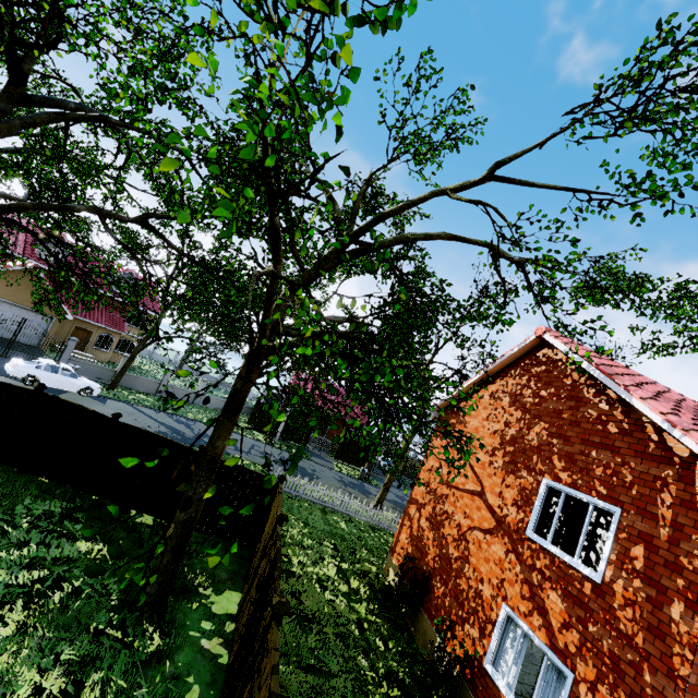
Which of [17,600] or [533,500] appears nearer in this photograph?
[17,600]

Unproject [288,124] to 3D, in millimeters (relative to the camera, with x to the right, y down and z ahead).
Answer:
(-443, -1642, 2557)

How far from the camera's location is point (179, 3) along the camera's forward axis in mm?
7469

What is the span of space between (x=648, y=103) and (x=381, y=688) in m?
13.3

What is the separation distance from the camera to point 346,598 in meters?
11.1

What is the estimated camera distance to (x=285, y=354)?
1277cm

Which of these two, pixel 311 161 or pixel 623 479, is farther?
pixel 623 479

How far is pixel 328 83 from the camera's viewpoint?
12.6 ft

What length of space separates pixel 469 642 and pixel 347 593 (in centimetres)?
421

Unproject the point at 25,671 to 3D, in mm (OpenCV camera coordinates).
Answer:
(-4951, 4935, 5344)

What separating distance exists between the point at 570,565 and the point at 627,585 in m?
1.13

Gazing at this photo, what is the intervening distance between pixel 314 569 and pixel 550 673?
7.14 m

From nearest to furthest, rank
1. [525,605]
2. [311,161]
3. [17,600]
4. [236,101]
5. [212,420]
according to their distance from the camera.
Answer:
[236,101]
[311,161]
[212,420]
[17,600]
[525,605]

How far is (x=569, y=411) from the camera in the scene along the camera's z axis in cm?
862

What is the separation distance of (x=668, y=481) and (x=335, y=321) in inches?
586

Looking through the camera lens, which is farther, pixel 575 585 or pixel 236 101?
pixel 575 585

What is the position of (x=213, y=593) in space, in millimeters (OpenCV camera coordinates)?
(-3483, 6281, 8953)

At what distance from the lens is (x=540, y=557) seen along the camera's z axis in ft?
25.3

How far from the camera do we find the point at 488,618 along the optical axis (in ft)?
27.3

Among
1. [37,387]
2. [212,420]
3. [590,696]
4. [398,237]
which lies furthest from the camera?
[37,387]

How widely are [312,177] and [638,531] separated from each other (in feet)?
25.7

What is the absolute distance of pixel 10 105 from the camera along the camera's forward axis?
8.97m

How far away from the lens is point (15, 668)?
17.5 feet
